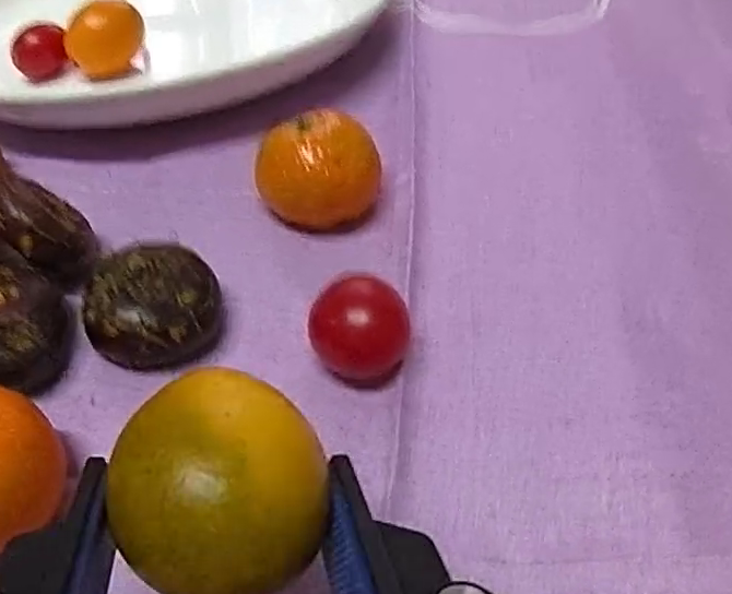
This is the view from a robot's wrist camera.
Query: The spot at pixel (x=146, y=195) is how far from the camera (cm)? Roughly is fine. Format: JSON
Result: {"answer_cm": 24}
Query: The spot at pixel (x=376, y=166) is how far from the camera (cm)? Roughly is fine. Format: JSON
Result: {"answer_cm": 23}
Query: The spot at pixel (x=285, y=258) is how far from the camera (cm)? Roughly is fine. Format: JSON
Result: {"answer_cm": 22}
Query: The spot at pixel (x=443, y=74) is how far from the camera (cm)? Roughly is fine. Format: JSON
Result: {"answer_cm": 29}
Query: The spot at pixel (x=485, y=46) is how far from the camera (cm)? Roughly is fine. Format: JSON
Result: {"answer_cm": 31}
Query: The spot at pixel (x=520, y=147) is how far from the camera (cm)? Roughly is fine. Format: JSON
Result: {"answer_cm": 25}
